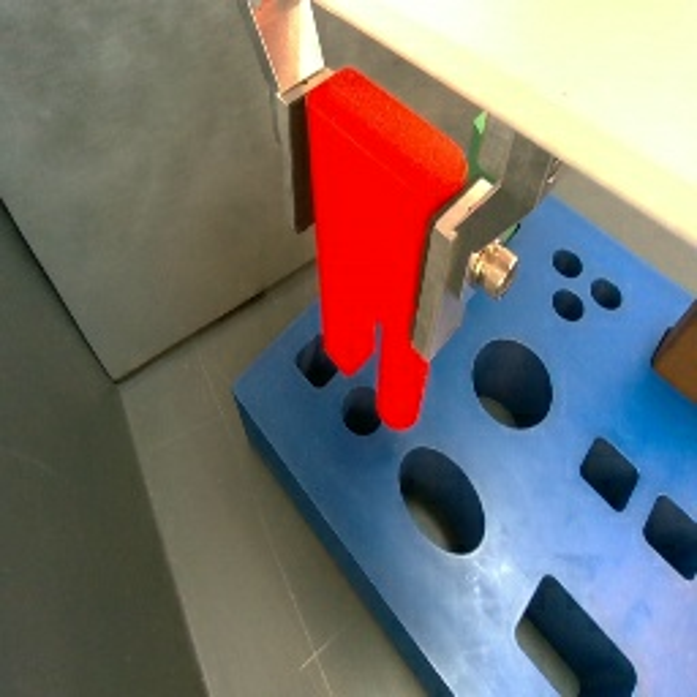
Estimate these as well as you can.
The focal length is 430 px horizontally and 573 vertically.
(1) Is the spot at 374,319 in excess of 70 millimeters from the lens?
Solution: yes
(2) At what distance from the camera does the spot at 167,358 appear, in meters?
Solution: 0.297 meters
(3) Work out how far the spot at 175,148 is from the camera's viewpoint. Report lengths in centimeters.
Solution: 28.0 centimeters
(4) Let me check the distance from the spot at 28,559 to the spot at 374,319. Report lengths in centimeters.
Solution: 14.6 centimeters
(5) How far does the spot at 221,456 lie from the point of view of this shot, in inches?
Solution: 10.5 inches
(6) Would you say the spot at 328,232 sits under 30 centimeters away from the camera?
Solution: yes
